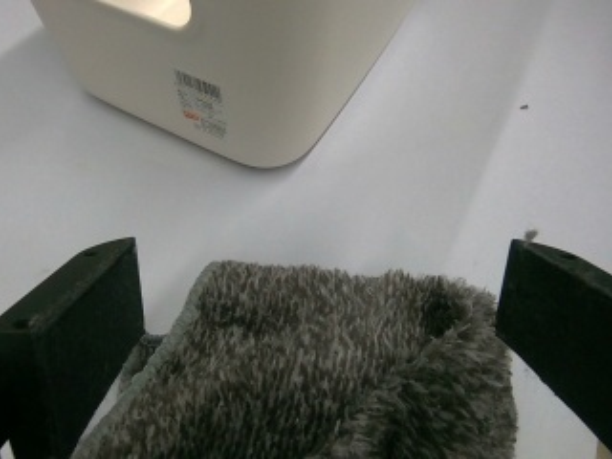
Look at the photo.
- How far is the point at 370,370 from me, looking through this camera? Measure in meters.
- About 0.126 m
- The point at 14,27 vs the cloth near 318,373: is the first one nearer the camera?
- No
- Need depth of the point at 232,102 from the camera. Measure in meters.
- About 0.192 m
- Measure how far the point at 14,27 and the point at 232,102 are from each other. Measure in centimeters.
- About 23.3 cm
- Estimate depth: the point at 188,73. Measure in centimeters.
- About 18.9 cm
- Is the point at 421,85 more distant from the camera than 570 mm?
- No
